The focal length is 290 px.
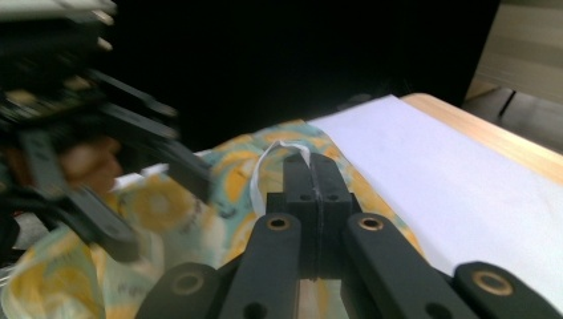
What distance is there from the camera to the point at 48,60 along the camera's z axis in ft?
0.521

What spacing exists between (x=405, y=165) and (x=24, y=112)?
1.192ft

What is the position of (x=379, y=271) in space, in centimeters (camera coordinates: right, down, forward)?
(1.8, 2.1, 5.3)

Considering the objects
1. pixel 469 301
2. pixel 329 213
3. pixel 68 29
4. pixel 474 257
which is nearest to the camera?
pixel 469 301

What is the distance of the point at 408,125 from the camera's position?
435 mm

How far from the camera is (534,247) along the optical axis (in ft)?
0.832

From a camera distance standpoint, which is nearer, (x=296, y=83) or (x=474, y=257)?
(x=474, y=257)

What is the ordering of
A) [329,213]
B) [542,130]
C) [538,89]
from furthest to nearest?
1. [542,130]
2. [538,89]
3. [329,213]

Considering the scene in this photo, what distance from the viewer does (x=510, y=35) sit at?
127.7 cm

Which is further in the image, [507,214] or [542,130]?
[542,130]

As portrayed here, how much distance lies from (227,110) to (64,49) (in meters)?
0.973

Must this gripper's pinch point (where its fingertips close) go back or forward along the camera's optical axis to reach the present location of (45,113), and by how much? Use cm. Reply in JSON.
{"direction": "forward", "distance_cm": 4.4}

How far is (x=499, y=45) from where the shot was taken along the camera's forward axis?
1328mm

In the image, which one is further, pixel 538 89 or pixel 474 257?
pixel 538 89

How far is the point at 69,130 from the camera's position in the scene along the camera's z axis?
17.1cm

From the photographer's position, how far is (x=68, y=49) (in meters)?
0.164

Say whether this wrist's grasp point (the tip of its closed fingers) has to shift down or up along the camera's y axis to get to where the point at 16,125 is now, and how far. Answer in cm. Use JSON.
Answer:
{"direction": "up", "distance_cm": 2.4}

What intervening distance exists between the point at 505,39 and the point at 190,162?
1.654m

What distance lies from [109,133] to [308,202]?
0.154m

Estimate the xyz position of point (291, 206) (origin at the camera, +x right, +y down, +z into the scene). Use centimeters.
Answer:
(0.3, 1.3, 8.1)

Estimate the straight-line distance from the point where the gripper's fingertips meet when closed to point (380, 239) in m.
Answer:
0.052

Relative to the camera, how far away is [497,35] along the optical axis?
1.325 meters

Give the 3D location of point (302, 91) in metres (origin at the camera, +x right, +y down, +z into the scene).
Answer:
(0.090, -0.291, 1.237)

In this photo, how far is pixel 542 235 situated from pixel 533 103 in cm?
192.0

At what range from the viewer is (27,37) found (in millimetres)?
147

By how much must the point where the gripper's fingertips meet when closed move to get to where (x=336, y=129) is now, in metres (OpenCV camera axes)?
(0.078, -0.053, 0.339)

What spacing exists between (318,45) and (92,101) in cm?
111.4
